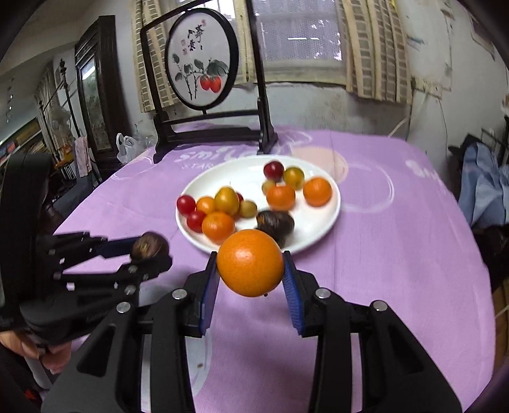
Not the pixel distance, the real one: how far is the dark picture stand at (168,139) from the white plate at (242,174)? I need it in cm. Number only.
Answer:
35.4
narrower than 5.9 cm, the tangerine at (250,263)? (yes/no)
Answer:
Yes
What's the depth of the tangerine at (250,263) in this frame? I need it in cm. Number only.
Answer:
9.7
Is the dark picture stand at (168,139) nearer to the camera than the white plate at (242,174), or the other way round?
Answer:
white plate
